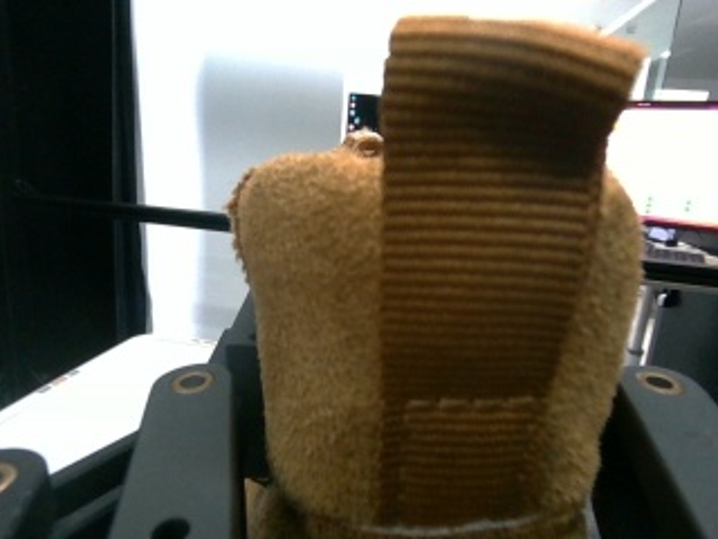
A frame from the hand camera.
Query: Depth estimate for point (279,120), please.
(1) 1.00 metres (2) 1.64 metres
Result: 2
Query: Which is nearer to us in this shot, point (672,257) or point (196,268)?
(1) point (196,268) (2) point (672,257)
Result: 2
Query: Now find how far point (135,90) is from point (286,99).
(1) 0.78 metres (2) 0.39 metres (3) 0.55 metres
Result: 3
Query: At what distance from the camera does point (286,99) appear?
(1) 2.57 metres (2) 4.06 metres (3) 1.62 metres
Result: 3
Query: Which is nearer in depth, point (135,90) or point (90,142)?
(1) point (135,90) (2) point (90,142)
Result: 2
